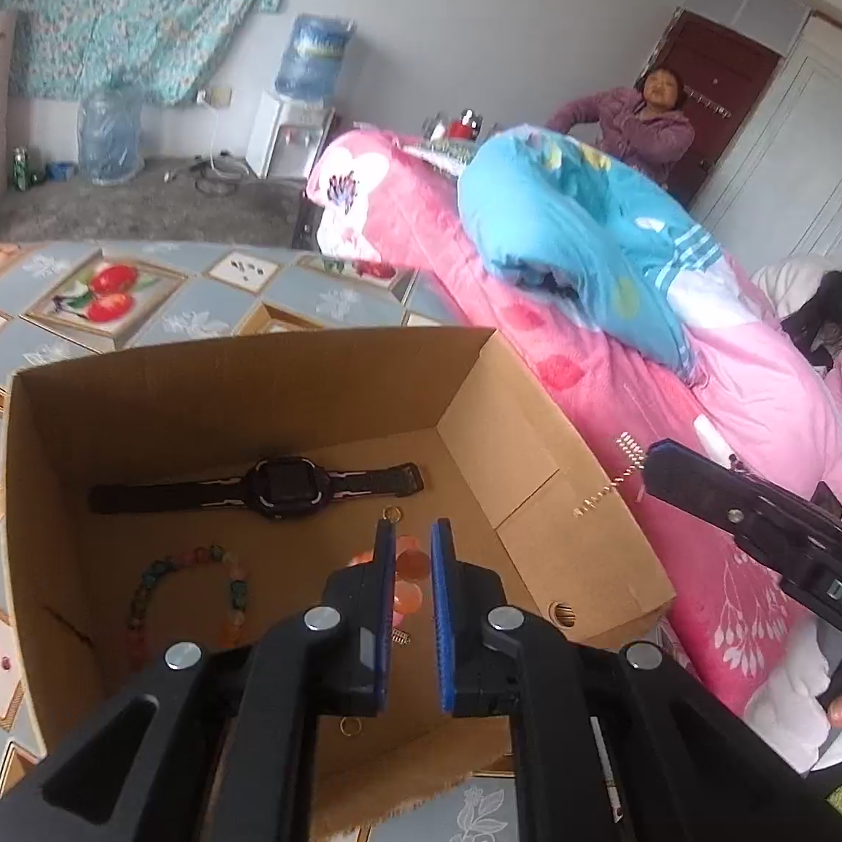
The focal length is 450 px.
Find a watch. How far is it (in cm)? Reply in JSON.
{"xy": [273, 485], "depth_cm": 28.0}
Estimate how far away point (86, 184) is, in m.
1.226
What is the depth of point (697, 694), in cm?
5.3
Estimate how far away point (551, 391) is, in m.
0.465
